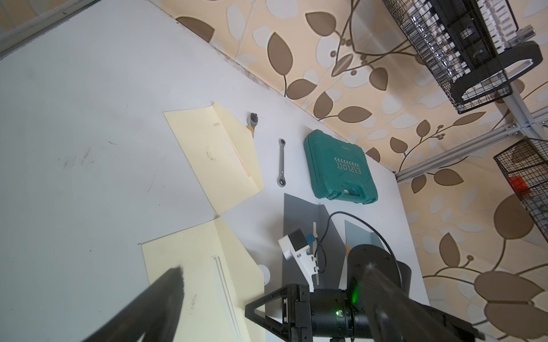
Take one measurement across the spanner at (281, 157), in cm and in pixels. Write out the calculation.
Real span ≈ 13.7 cm
Opposite edges: (281, 138), (281, 187)
Span in the image = 187 - 138 = 49 px
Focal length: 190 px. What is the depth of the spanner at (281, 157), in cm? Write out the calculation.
Distance = focal length * real span / span in the image = 190 * 13.7 / 49 = 53.1 cm
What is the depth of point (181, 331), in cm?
26.4
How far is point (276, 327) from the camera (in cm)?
27.6
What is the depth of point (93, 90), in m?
0.333
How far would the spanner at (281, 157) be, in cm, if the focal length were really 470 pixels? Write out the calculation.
Distance = focal length * real span / span in the image = 470 * 13.7 / 49 = 131.4 cm
